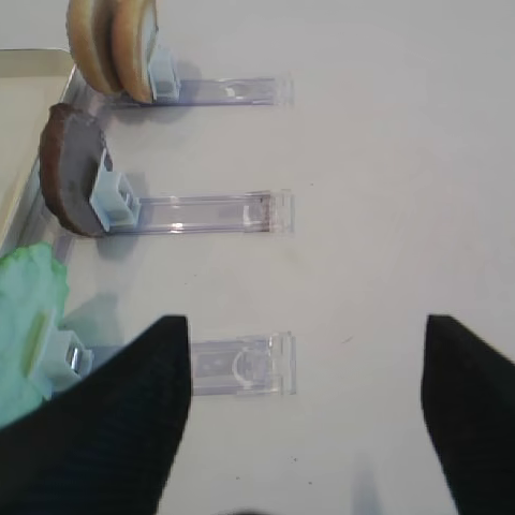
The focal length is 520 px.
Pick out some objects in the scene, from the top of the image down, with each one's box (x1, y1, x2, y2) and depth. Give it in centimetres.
- clear plastic rail: [108, 76, 293, 108], 49.9 cm
- clear plastic rail: [109, 190, 293, 235], 40.9 cm
- clear plastic rail: [89, 332, 297, 396], 33.3 cm

